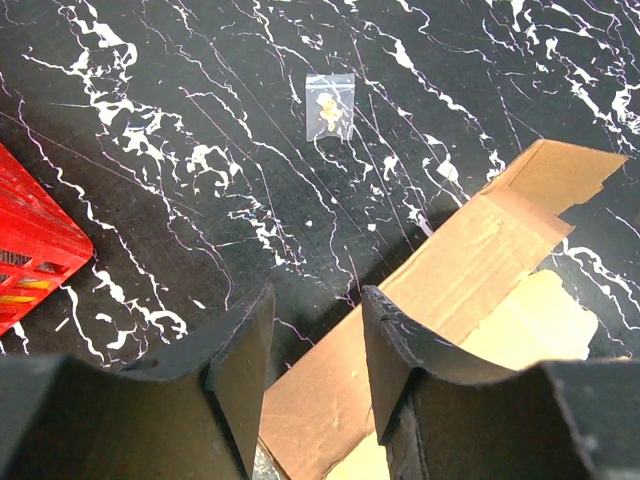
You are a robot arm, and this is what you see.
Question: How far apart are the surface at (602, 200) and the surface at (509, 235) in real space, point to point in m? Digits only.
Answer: 0.175

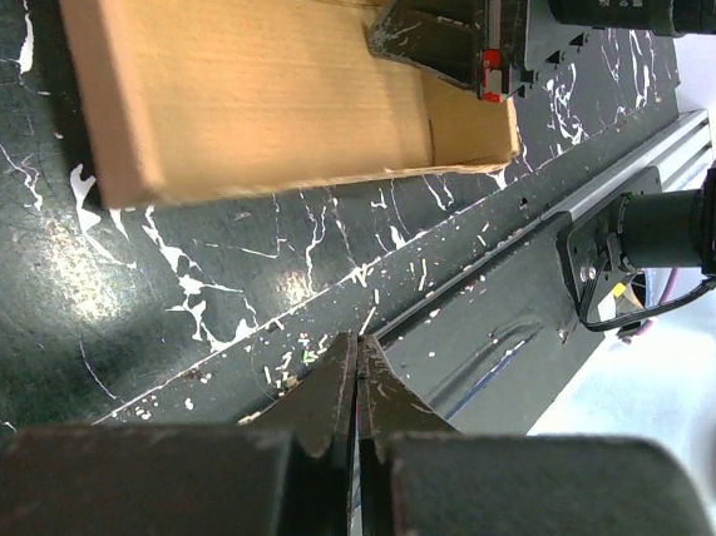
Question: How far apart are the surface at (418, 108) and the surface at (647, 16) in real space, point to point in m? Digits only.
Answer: 0.139

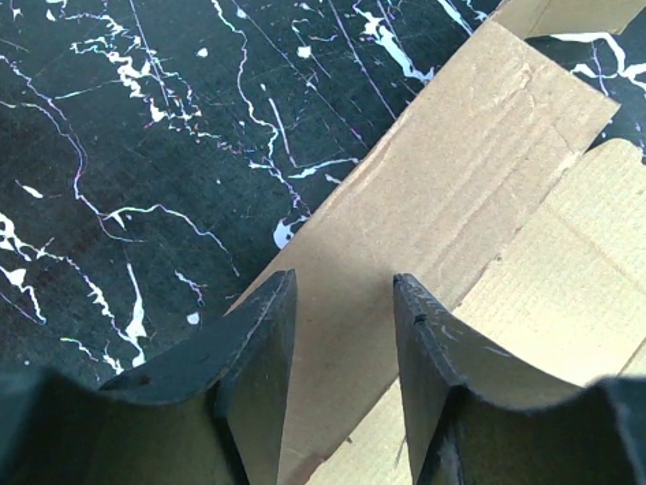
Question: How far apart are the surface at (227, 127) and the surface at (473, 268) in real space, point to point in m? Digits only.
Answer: 0.148

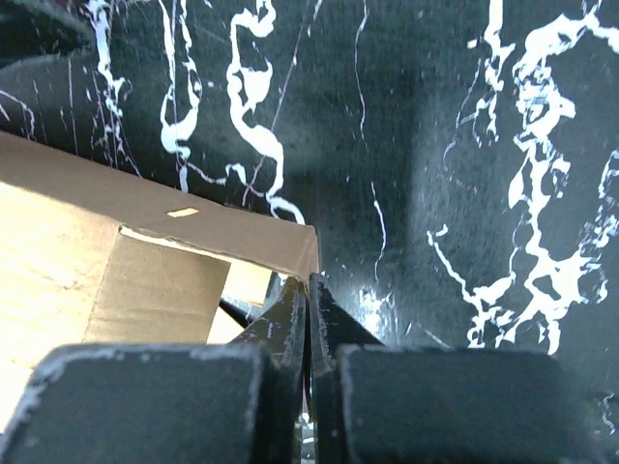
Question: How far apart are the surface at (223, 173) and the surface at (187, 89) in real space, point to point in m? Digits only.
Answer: 0.046

